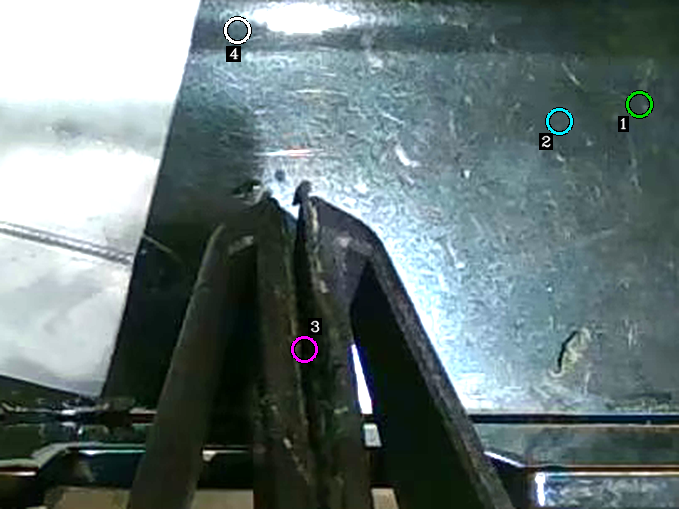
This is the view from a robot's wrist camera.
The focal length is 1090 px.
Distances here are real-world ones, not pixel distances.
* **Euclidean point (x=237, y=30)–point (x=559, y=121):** 4 cm
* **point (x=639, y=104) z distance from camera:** 14 cm
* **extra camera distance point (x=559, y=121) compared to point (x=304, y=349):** 4 cm
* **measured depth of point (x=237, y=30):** 14 cm
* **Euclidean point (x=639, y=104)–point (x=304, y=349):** 6 cm
